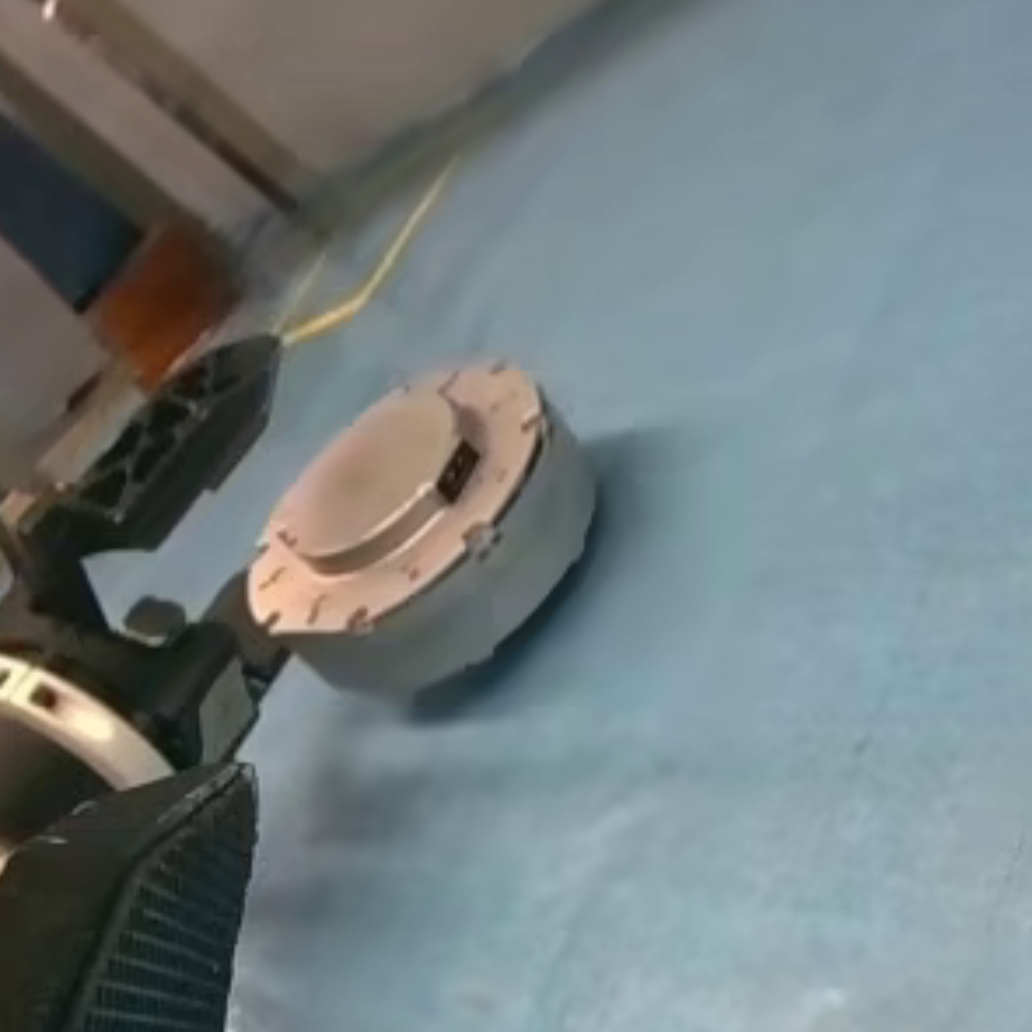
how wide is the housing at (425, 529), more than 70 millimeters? yes
